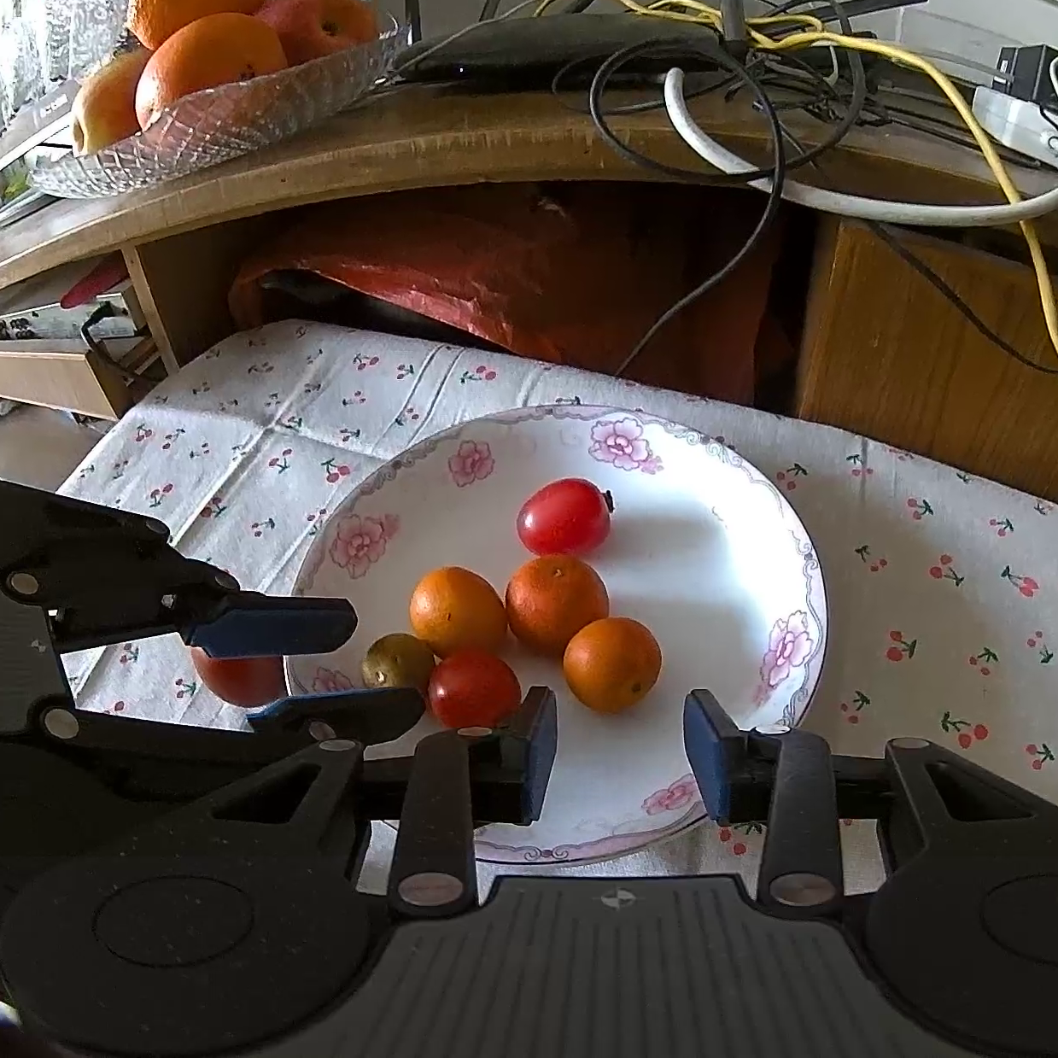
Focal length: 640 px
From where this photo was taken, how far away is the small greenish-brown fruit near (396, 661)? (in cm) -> 18.9 cm
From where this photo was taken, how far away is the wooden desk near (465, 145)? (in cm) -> 21.1 cm
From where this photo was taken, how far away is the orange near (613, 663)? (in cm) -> 18.9 cm
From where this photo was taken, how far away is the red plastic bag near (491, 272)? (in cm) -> 32.4 cm
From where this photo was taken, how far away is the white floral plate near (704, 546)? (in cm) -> 24.3 cm
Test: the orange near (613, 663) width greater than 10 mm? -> Yes
